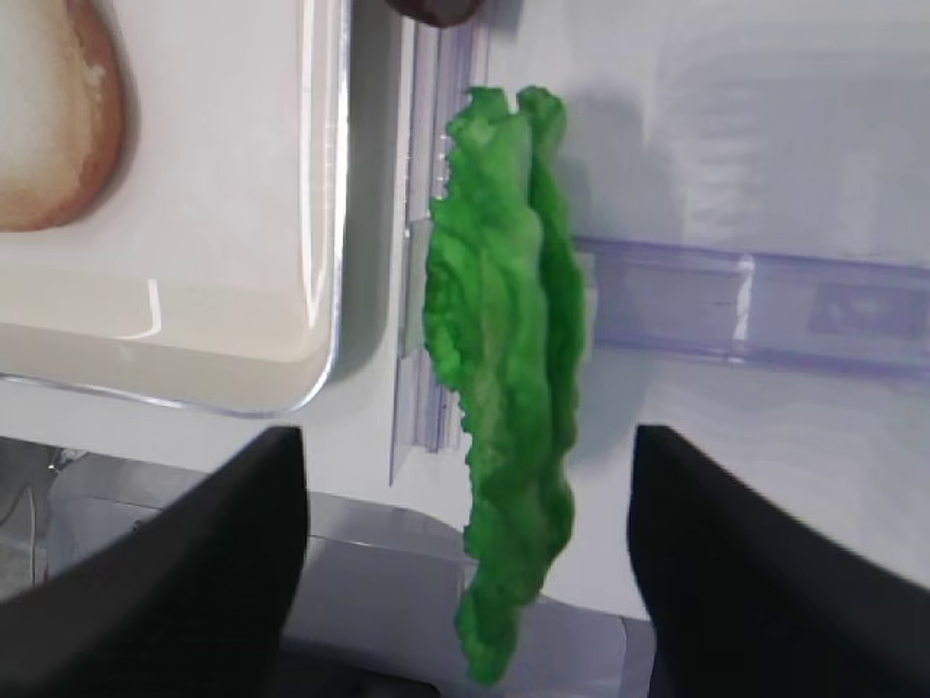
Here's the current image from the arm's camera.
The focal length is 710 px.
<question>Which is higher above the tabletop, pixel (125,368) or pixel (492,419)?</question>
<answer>pixel (492,419)</answer>
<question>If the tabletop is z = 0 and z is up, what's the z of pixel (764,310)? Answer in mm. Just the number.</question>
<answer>0</answer>
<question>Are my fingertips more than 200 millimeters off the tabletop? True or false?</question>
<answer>False.</answer>
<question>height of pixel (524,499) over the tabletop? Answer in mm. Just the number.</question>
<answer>117</answer>
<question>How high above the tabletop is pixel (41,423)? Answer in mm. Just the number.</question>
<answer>0</answer>
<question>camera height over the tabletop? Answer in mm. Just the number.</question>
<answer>218</answer>
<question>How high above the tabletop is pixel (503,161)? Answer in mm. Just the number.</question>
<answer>101</answer>
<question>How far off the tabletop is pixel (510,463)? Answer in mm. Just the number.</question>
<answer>119</answer>
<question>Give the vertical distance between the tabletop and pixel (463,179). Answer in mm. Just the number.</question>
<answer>99</answer>
